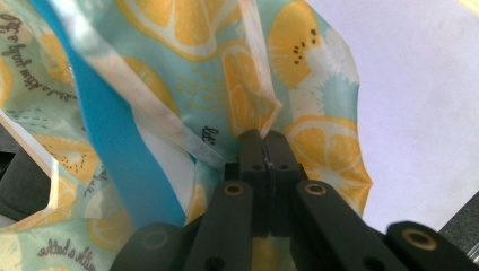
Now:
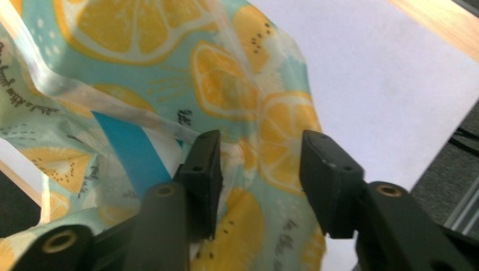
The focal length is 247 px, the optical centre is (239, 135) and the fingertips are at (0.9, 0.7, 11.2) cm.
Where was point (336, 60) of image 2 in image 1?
[379, 63]
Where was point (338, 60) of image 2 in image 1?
[381, 63]
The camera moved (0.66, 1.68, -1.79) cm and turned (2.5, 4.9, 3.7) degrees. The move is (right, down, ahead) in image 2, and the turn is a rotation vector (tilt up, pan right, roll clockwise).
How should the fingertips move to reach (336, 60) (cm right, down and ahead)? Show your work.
In image 1: (379, 63)
Lens distortion: small
Corrected for the turn = (379, 63) rotated by (-2.5, -4.9, -3.7) degrees = (347, 70)
Disparity in x = 347 - 336 = 11 px
Pixels from centre = 347 - 239 = 108 px
Depth = (focal length × move right - pixels from centre × move ahead) / disparity = (247 × 0.66 - 108 × (-1.79)) / 11 = (163.02 - (-193.32)) / 11 = 356.34 / 11 = 32.4 cm
Right of the camera = (x - centre x) × depth / focal length = (336 - 239) × 32.4 / 247 = 12.7 cm
Down from the camera = (y - centre y) × depth / focal length = (60 - 135) × 32.4 / 247 = -9.8 cm
Offset = (right, down, depth) - fingertips = (12.7, -9.8, 32.4) - (0.9, 0.7, 11.2) = (11.8, -10.5, 21.2) cm
Between the fingers? no
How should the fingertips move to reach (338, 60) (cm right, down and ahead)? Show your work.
In image 1: (381, 63)
Lens distortion: small, but there's too little parallax to triangulate reliably
Estimated depth ≈ 32.6 cm
Right of the camera ≈ 13.2 cm
Down from the camera ≈ -10.0 cm
Offset = (right, down, depth) - fingertips = (13.2, -10.0, 32.6) - (0.9, 0.7, 11.2) = (12.3, -10.7, 21.4) cm
Between the fingers? no
